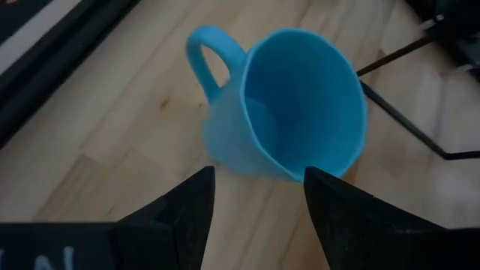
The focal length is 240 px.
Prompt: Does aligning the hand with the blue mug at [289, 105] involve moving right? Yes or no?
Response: Yes

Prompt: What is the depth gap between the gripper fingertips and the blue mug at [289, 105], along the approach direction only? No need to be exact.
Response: 0.09 meters

